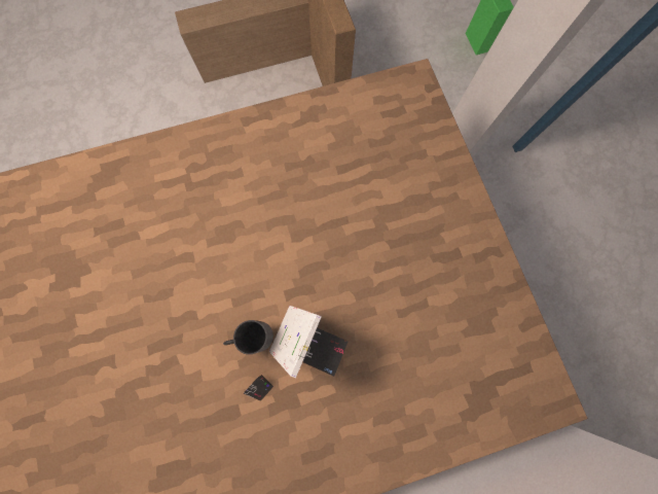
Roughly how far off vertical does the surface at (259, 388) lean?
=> 34°
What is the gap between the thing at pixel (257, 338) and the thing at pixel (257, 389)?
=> 58 millimeters
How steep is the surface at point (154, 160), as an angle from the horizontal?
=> 0°
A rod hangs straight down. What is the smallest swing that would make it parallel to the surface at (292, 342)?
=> 21°
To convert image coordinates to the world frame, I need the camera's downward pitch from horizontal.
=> 77°
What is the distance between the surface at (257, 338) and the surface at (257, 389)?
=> 130 millimeters
